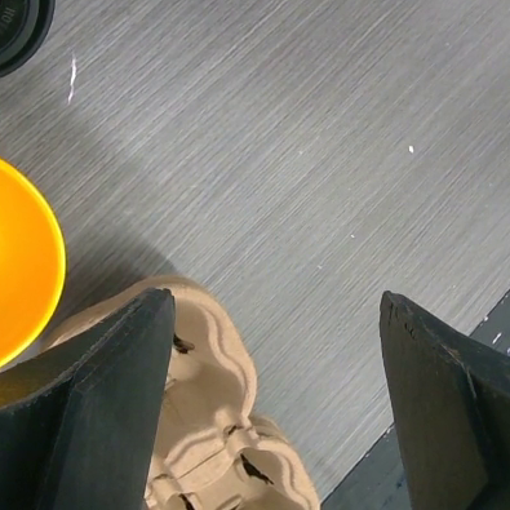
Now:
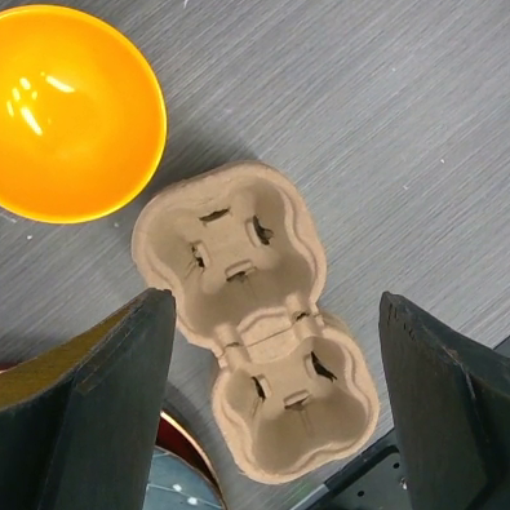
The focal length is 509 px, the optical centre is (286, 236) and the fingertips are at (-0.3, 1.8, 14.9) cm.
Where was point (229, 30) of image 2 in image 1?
[123, 124]
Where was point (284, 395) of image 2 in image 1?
[216, 505]
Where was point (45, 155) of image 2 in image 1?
out of view
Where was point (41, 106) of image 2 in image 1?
out of view
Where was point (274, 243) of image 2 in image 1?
[194, 354]
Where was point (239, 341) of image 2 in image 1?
[168, 473]
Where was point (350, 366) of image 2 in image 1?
[288, 472]
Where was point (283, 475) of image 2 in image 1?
out of view
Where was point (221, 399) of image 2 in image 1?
out of view
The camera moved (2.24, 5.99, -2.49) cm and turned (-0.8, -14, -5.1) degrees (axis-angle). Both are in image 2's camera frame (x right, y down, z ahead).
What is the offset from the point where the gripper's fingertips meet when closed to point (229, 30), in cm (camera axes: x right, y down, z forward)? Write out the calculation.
Same point in image 1: (123, 124)
Lens distortion: small
Without the rotation = (123, 124) rotated by (0.8, 14, 5.1) degrees = (262, 113)
Disparity in y = 113 − 30 = 83 px
Pixels from centre = 113 − 236 = -123 px
Depth = (focal length × move down − pixels from centre × move ahead) / disparity = (509 × 5.99 − (-123) × (-2.49)) / 83 = (3048.91 − 306.27) / 83 = 2742.64 / 83 = 33.0 cm
Right of the camera = (x − centre x) × depth / focal length = (229 − 286) × 33.0 / 509 = -3.7 cm
Down from the camera = (y − centre y) × depth / focal length = (30 − 236) × 33.0 / 509 = -13.4 cm
From the fingertips = (right, down, depth) − fingertips = (-3.7, -13.4, 33.0) − (-0.3, 1.8, 14.9) = (-3.4, -15.2, 18.1) cm
Would the fingertips close on that exact spot? no
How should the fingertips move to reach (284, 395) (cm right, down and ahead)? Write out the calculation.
Same point in image 1: (216, 505)
Lens distortion: small
Without the rotation = (216, 505) rotated by (0.8, 14, 5.1) degrees = (318, 492)
Disparity in y = 492 − 395 = 97 px
Pixels from centre = 492 − 236 = 256 px
Depth = (focal length × move down − pixels from centre × move ahead) / disparity = (509 × 5.99 − 256 × (-2.49)) / 97 = (3048.91 − (-637.44)) / 97 = 3686.35 / 97 = 38.0 cm
Right of the camera = (x − centre x) × depth / focal length = (284 − 286) × 38.0 / 509 = -0.1 cm
Down from the camera = (y − centre y) × depth / focal length = (395 − 236) × 38.0 / 509 = 11.9 cm
From the fingertips = (right, down, depth) − fingertips = (-0.1, 11.9, 38.0) − (-0.3, 1.8, 14.9) = (0.2, 10.1, 23.1) cm
Would the fingertips close on that exact spot? no
